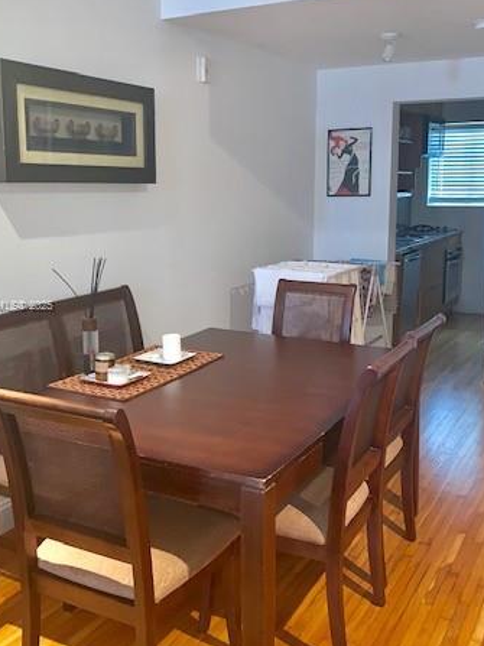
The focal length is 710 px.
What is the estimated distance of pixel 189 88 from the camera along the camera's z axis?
148 inches

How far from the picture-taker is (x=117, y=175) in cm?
311

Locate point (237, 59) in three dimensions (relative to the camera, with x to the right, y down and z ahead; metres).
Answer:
(-0.03, -1.54, 4.16)

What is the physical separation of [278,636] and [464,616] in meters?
0.62

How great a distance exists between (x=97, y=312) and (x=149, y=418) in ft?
3.34

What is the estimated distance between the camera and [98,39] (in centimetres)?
307

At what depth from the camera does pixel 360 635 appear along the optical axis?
227 centimetres

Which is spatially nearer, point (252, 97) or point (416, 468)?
point (416, 468)

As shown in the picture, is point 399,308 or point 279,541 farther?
point 399,308

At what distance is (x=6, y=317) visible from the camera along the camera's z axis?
253 cm

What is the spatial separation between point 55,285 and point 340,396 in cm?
135

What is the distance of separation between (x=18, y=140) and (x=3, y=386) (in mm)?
893

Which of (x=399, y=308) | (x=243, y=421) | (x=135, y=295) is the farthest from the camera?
(x=399, y=308)

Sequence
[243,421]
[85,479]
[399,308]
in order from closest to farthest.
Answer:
[85,479] → [243,421] → [399,308]

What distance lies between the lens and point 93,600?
1.78 meters

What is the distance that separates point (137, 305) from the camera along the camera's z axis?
3.50 meters

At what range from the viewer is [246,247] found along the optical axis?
14.6 feet

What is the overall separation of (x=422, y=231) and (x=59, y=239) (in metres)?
4.61

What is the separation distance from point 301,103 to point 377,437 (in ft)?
11.1

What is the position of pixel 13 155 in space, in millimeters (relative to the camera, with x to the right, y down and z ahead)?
(-832, -611, 2577)

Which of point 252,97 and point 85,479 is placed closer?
point 85,479

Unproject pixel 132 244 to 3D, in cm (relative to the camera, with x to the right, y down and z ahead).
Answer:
(-53, -37, 341)

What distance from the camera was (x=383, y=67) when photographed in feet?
16.3
